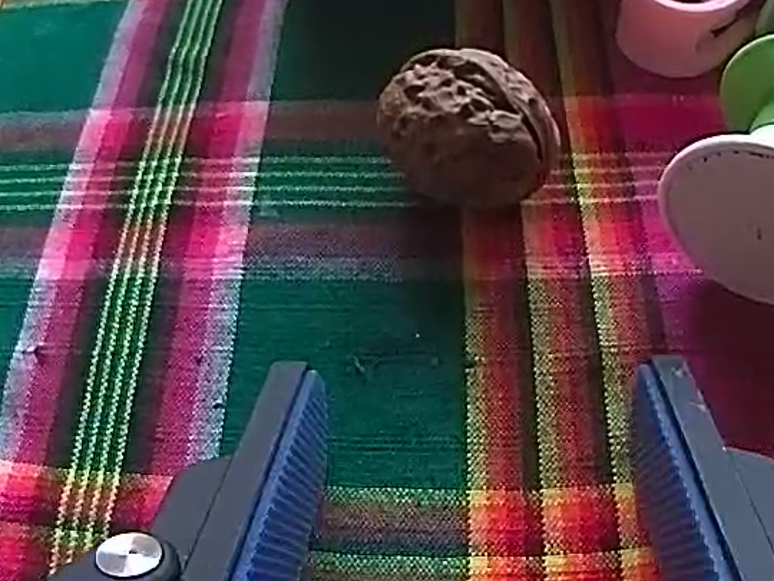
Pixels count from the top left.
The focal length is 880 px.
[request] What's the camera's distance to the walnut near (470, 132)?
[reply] 5.4 inches
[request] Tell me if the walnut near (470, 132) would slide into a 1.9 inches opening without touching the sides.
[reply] yes
